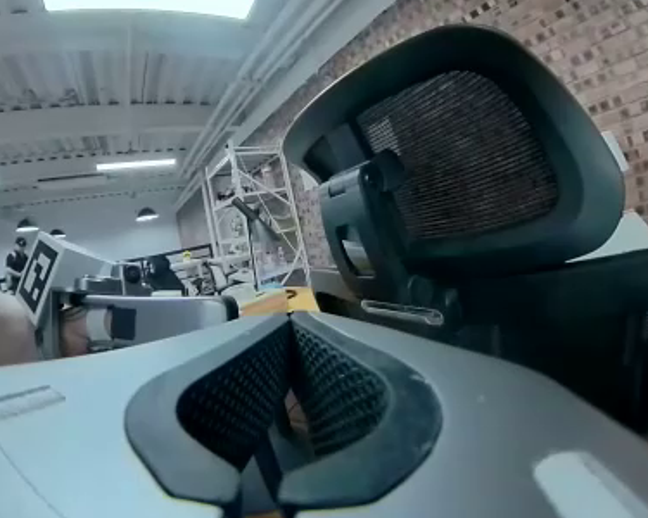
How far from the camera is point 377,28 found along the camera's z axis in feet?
4.323

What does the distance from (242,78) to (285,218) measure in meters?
1.482

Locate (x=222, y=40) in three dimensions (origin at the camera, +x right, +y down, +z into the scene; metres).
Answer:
(-0.872, -1.875, 1.634)

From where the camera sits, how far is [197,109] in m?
2.836

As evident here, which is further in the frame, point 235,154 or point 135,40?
point 235,154

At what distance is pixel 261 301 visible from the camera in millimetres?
975

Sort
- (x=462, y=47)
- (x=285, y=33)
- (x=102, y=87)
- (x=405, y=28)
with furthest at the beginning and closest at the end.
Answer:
(x=102, y=87)
(x=285, y=33)
(x=405, y=28)
(x=462, y=47)

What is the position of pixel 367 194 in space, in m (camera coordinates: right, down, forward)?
(0.033, -0.047, 0.190)

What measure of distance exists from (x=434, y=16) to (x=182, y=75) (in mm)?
2526

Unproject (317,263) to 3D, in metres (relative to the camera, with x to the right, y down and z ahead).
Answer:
(-0.067, 0.046, 2.657)

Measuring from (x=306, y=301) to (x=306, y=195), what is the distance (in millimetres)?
1550

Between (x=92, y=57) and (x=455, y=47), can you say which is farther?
(x=92, y=57)

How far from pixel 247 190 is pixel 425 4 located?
6.946 feet

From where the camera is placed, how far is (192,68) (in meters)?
2.008

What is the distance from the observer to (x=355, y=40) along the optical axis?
1.479 m

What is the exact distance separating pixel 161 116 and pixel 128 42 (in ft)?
4.809

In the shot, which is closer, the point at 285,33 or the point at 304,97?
the point at 285,33

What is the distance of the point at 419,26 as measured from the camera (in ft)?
3.734

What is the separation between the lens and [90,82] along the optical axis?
1.621 m

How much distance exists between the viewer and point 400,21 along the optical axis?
3.920 ft

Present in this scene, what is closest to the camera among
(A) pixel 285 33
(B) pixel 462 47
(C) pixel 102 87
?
(B) pixel 462 47

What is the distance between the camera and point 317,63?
5.889 feet

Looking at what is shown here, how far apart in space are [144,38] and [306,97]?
1521mm
